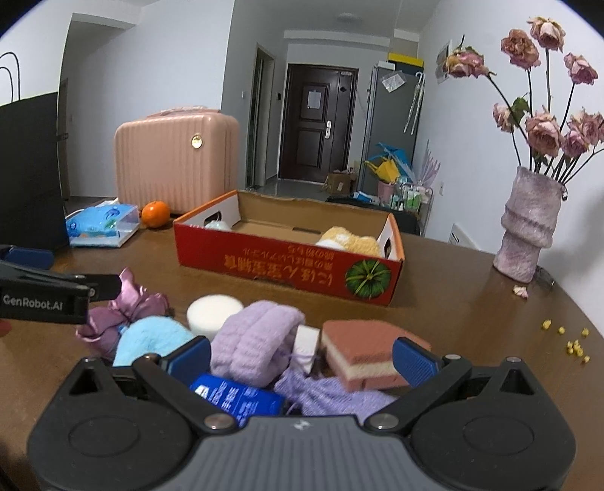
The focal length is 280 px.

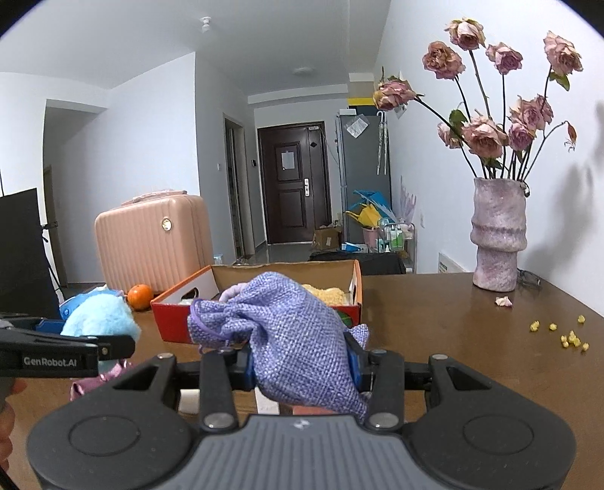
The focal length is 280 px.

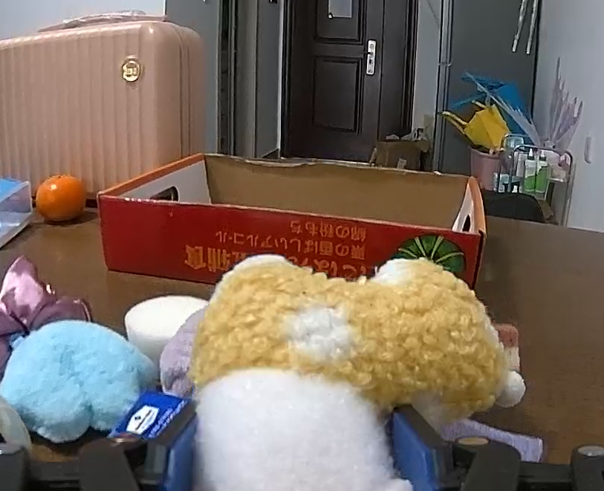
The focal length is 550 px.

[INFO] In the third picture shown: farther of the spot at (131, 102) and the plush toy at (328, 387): the spot at (131, 102)
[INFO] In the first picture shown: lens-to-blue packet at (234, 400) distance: 193 millimetres
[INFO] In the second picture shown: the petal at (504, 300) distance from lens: 432 millimetres
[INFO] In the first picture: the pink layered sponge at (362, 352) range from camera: 194 millimetres
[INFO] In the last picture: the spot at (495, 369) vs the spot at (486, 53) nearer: the spot at (495, 369)
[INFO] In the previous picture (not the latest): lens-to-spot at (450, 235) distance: 1298 millimetres
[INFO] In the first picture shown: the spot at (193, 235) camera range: 378 millimetres
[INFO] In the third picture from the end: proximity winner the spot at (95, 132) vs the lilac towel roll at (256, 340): the lilac towel roll at (256, 340)
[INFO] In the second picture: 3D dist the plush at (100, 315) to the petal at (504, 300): 601 millimetres
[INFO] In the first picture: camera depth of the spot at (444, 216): 1616 millimetres
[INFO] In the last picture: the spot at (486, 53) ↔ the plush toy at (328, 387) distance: 3110 millimetres
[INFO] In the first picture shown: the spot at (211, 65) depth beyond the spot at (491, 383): 2071 millimetres
